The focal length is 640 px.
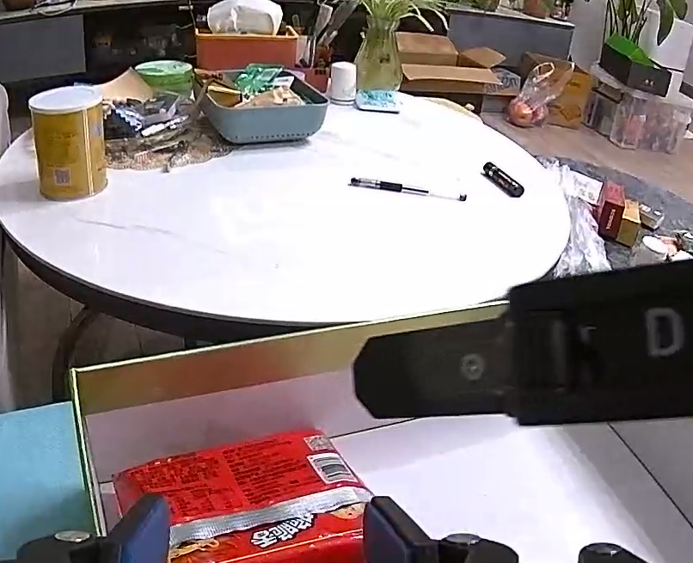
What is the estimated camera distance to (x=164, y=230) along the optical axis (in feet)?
2.087

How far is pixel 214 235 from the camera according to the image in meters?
0.638

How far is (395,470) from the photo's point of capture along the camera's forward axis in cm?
28.8

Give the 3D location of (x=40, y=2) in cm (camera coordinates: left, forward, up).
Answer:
(94.9, 178.6, 94.3)

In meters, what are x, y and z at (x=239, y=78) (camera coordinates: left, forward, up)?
(0.151, 0.917, 0.304)

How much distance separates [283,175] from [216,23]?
433 millimetres

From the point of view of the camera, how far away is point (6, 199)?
0.662 meters

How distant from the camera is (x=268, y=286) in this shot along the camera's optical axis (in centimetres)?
57.1

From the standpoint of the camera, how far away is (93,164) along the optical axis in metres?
0.676

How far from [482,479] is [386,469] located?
0.156 ft

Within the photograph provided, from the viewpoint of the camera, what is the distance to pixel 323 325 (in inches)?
20.98

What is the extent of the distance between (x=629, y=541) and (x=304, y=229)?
1.541ft

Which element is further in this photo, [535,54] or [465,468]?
[535,54]

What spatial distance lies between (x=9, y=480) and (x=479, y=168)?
0.759 metres

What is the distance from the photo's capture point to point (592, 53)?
2709 millimetres

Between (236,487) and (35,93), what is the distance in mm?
1997

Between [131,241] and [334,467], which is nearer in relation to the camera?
[334,467]

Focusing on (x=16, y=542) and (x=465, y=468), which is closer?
(x=16, y=542)

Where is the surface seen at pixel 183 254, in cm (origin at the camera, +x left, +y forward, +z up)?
(15.4, 60.2, 2.7)

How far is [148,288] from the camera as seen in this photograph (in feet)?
1.802

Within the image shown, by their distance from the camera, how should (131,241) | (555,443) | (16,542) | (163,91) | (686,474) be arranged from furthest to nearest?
(163,91), (131,241), (555,443), (686,474), (16,542)

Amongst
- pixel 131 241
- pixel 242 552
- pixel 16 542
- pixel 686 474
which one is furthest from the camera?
pixel 131 241

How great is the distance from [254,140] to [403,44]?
1542 millimetres
